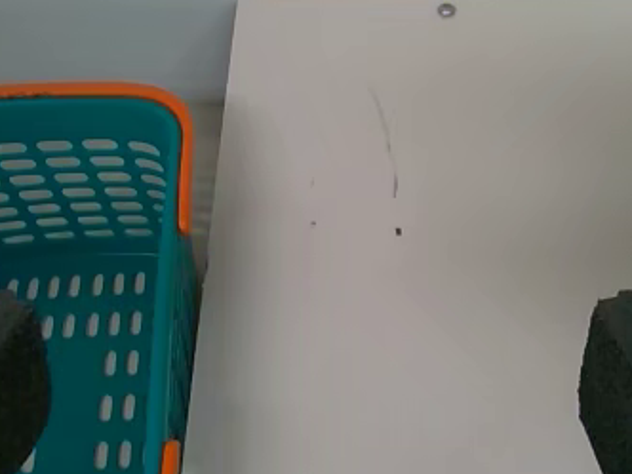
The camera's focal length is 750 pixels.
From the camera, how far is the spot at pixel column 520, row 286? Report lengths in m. 0.476 m
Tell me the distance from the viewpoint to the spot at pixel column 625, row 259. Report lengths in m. 0.481 m
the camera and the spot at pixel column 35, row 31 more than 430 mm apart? Yes
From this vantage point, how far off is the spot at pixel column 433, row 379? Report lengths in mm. 450 mm
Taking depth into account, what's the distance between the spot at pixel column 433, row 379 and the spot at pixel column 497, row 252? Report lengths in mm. 99 mm
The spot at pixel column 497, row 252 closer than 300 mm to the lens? No
